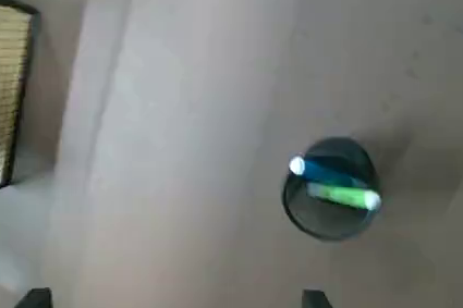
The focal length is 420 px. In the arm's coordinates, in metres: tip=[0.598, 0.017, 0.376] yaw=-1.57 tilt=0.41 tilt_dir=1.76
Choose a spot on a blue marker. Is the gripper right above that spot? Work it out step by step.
Blue marker: at (327, 172)
Going straight down, the gripper lands at: (321, 136)
Error right in the image ≈ 0.020 m
Error up in the image ≈ -0.018 m
Image right, in the arm's axes = (cos(yaw), sin(yaw)) = (cos(-1.57), sin(-1.57)) = (0.001, -1.000)
Image up, in the arm's axes = (-sin(yaw), cos(yaw)) = (1.000, 0.001)
Move = error right · image right + error up · image up = 0.020 · (0.001, -1.000) + (-0.018) · (1.000, 0.001) = (-0.018, -0.020) m
Goal = tip + move = (0.598, 0.017) + (-0.018, -0.020) = (0.580, -0.003) m
Length of the move = √((-0.018)² + (-0.020)²) = 0.027 m
Lined up (within 0.02 m)? 0.027 ≥ 0.02, so no
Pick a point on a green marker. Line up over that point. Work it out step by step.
Green marker: at (343, 196)
Going straight down, the gripper lands at: (321, 136)
Error right in the image ≈ 0.035 m
Error up in the image ≈ -0.042 m
Image right, in the arm's axes = (cos(yaw), sin(yaw)) = (cos(-1.57), sin(-1.57)) = (0.001, -1.000)
Image up, in the arm's axes = (-sin(yaw), cos(yaw)) = (1.000, 0.001)
Move = error right · image right + error up · image up = 0.035 · (0.001, -1.000) + (-0.042) · (1.000, 0.001) = (-0.042, -0.035) m
Goal = tip + move = (0.598, 0.017) + (-0.042, -0.035) = (0.556, -0.018) m
Length of the move = √((-0.042)² + (-0.035)²) = 0.055 m
Lined up to begin with (within 0.02 m)? 0.055 ≥ 0.02, so no
